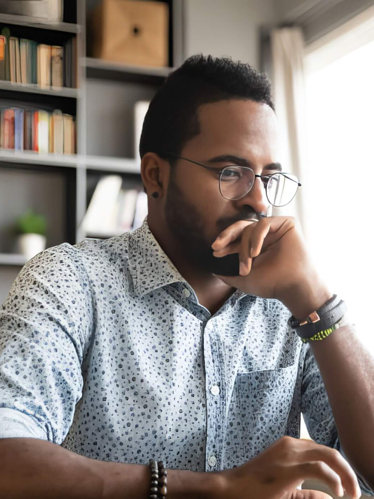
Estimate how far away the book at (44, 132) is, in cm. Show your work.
Edge pixels: (43, 110), (43, 153)
True size ≈ 19.8 cm
Size in pixels = 153 − 110 = 43 px
Focal length ≈ 750 px
Depth = focal length × true size ÷ size in pixels = 750 × 19.8 ÷ 43 = 345.3 cm
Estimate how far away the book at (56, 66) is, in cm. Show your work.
Edge pixels: (57, 46), (57, 88)
True size ≈ 19.4 cm
Size in pixels = 88 − 46 = 42 px
Depth = focal length × true size ÷ size in pixels = 750 × 19.4 ÷ 42 = 346.4 cm
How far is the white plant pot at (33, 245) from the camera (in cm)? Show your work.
Edge pixels: (16, 246), (45, 246)
True size ≈ 13.0 cm
Size in pixels = 45 − 16 = 29 px
Depth = focal length × true size ÷ size in pixels = 750 × 13.0 ÷ 29 = 336.2 cm
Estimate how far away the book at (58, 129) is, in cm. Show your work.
Edge pixels: (57, 109), (58, 154)
True size ≈ 20.3 cm
Size in pixels = √((58 − 57)² + (154 − 109)²) = 45 px
Depth = focal length × true size ÷ size in pixels = 750 × 20.3 ÷ 45 = 338.3 cm
